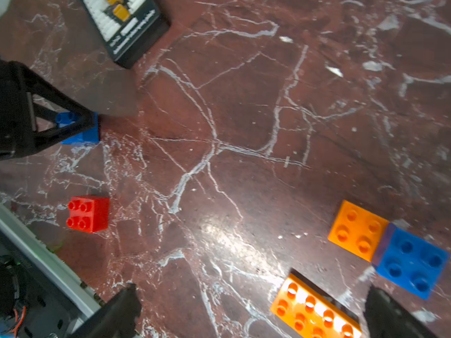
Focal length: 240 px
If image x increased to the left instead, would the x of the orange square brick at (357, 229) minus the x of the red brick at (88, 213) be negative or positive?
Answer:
Negative
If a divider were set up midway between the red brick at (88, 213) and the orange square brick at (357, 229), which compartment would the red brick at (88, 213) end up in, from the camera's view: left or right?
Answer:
Left
